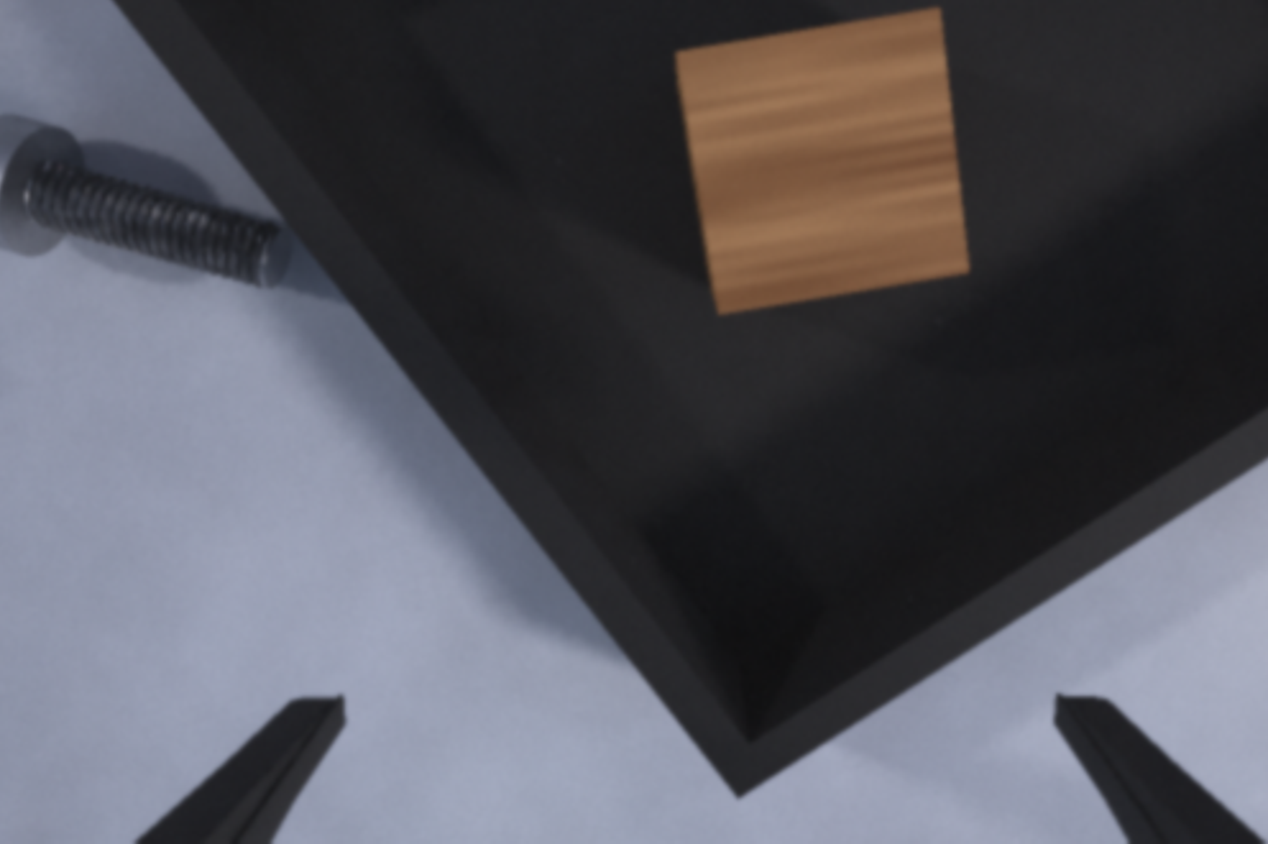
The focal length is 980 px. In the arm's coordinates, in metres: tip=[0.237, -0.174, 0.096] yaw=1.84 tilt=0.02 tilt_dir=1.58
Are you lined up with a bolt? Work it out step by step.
Bolt: at (44, 195)
Where the gripper would land: (695, 558)
Error right in the image: about -0.107 m
Error up in the image: about 0.069 m
Image right, in the arm's axes = (cos(yaw), sin(yaw)) = (cos(1.84), sin(1.84)) = (-0.266, 0.964)
Image up, in the arm's axes = (-sin(yaw), cos(yaw)) = (-0.964, -0.266)
Move = error right * image right + error up * image up = -0.107 * (-0.266, 0.964) + 0.069 * (-0.964, -0.266) = (-0.038, -0.122) m
Target = tip + move = (0.237, -0.174) + (-0.038, -0.122) = (0.199, -0.296) m
Distance to move = sqrt((-0.038)^2 + (-0.122)^2) = 0.128 m
Lined up (within 0.02 m)? 0.128 >= 0.02, so no
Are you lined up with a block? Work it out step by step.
Block: at (824, 159)
Where the gripper would land: (695, 558)
Error right in the image: about 0.019 m
Error up in the image: about 0.075 m
Image right, in the arm's axes = (cos(yaw), sin(yaw)) = (cos(1.84), sin(1.84)) = (-0.266, 0.964)
Image up, in the arm's axes = (-sin(yaw), cos(yaw)) = (-0.964, -0.266)
Move = error right * image right + error up * image up = 0.019 * (-0.266, 0.964) + 0.075 * (-0.964, -0.266) = (-0.077, -0.002) m
Target = tip + move = (0.237, -0.174) + (-0.077, -0.002) = (0.160, -0.176) m
Distance to move = sqrt((-0.077)^2 + (-0.002)^2) = 0.077 m
Lined up (within 0.02 m)? 0.077 >= 0.02, so no
